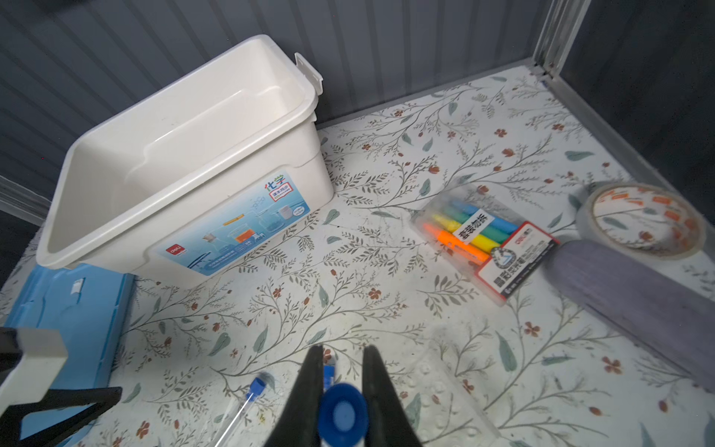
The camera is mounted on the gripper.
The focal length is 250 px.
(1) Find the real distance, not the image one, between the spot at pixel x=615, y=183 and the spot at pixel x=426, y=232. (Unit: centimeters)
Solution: 21.1 cm.
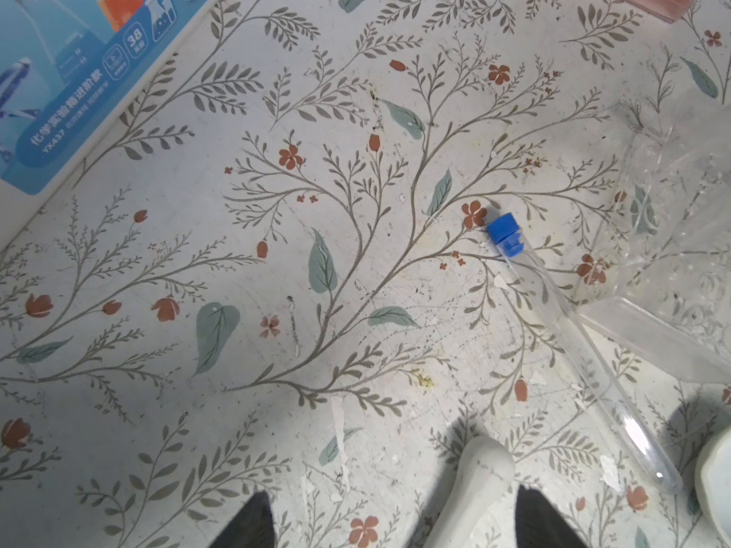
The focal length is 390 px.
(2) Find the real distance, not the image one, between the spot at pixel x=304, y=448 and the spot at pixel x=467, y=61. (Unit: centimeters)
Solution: 22.9 cm.
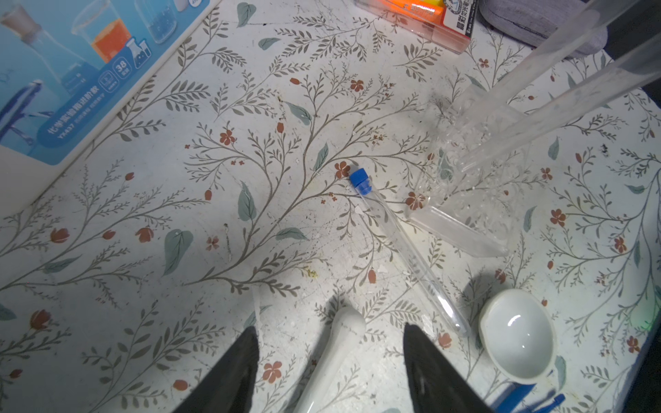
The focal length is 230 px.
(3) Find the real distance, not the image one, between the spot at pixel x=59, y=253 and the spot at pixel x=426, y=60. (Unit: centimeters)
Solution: 37.0 cm.
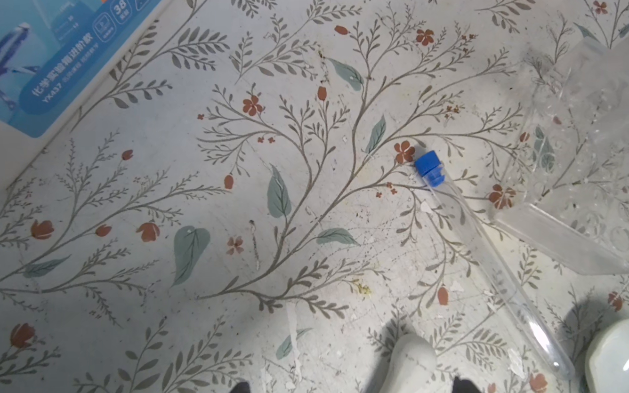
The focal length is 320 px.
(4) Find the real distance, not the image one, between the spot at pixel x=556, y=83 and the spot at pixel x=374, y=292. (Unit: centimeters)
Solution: 21.1 cm.
